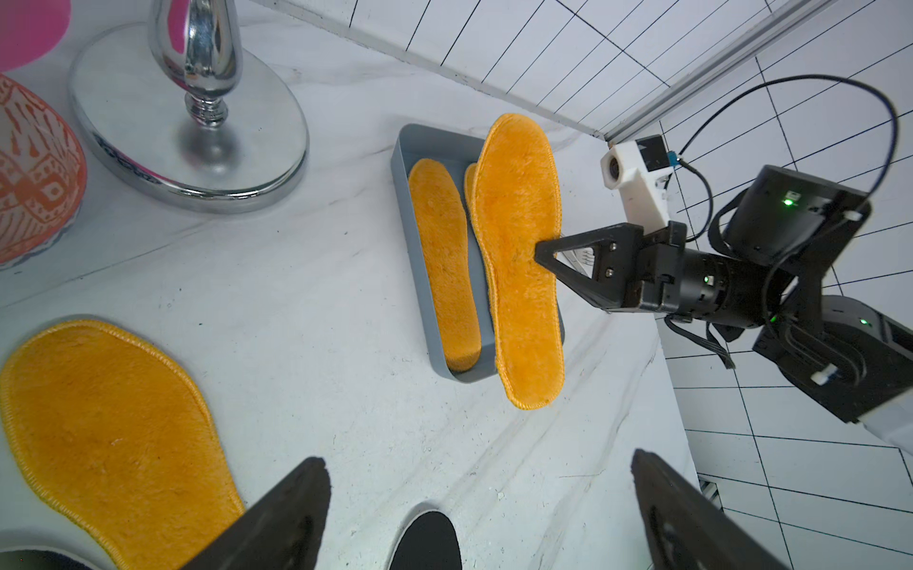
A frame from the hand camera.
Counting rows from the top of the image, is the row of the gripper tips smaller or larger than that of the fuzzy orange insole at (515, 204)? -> larger
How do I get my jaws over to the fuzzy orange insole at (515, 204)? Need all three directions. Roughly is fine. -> right 4 centimetres / up 2 centimetres / forward 20 centimetres
